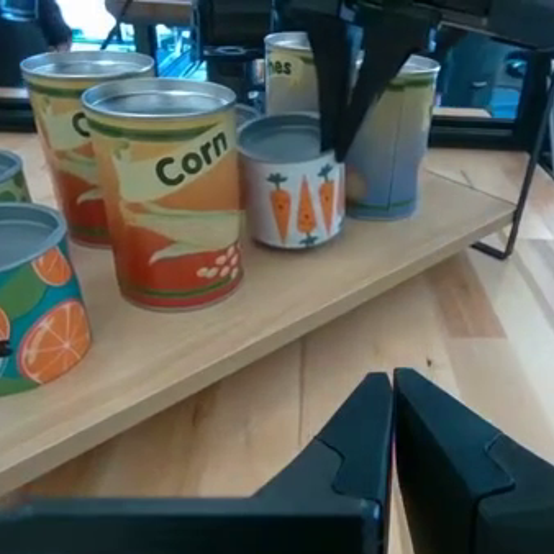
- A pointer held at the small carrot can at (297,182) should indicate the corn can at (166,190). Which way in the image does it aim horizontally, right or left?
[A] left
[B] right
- A
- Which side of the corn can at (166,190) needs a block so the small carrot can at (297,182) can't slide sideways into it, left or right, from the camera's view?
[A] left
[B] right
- B
